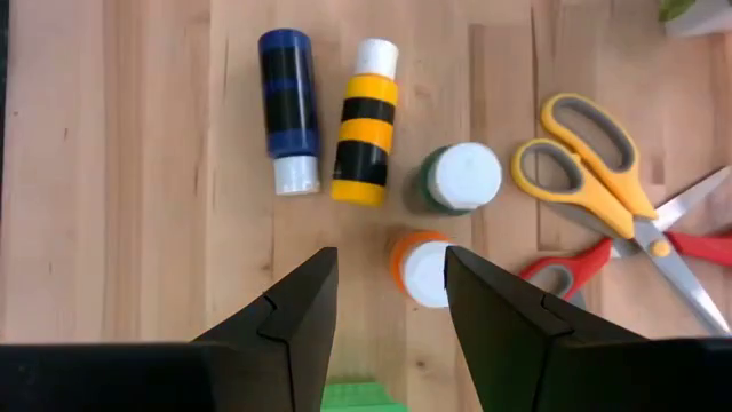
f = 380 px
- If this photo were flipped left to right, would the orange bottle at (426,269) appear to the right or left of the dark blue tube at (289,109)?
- left
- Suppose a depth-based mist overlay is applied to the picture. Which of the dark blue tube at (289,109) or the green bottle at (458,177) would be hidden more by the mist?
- the dark blue tube
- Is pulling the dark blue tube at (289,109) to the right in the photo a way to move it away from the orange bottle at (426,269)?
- no
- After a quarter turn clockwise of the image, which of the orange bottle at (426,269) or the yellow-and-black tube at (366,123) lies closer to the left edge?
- the orange bottle
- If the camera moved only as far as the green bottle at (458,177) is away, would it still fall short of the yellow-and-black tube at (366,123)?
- yes
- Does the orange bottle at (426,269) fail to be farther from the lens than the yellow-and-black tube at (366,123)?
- yes
